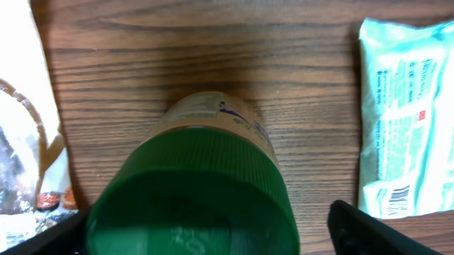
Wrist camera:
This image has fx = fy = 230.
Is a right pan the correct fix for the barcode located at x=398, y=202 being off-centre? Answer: Yes.
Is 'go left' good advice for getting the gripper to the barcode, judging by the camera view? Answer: No.
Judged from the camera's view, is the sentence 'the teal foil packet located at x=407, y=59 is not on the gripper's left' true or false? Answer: True.
